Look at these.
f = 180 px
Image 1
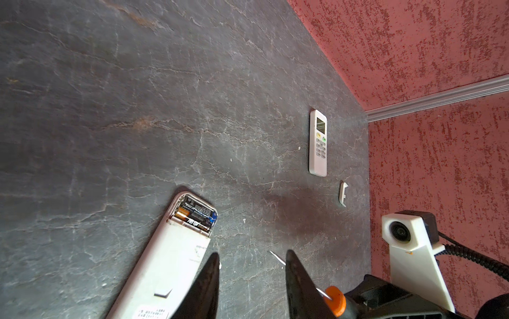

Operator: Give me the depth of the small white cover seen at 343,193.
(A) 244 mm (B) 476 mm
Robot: B
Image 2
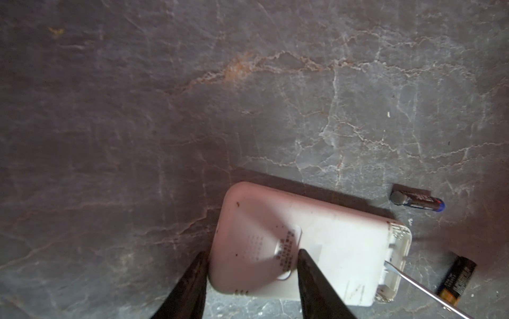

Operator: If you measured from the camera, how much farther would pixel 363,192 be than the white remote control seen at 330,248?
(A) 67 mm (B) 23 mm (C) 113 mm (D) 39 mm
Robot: B
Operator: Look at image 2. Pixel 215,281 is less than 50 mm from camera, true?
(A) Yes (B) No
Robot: B
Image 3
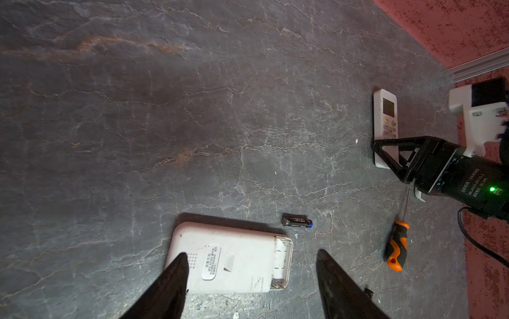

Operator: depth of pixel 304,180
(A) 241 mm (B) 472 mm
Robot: A
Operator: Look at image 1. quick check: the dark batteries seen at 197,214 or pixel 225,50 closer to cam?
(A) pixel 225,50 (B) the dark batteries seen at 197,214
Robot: B
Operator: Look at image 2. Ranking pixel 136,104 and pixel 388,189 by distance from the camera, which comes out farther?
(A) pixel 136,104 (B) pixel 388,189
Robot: B
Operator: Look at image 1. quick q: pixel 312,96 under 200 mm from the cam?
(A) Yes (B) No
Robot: B
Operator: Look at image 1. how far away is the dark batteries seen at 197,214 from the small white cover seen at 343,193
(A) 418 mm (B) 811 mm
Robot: A
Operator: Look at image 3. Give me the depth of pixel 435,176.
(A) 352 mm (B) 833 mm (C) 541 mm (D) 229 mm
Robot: D
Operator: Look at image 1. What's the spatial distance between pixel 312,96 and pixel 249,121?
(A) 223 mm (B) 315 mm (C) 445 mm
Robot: A
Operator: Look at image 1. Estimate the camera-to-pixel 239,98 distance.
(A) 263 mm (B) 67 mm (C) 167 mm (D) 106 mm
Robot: A
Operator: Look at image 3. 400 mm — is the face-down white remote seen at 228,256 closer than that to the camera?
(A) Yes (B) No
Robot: A
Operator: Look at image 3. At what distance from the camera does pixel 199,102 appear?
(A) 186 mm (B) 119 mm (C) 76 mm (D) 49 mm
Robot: A
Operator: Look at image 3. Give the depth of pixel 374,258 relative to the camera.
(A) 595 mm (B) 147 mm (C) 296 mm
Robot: C
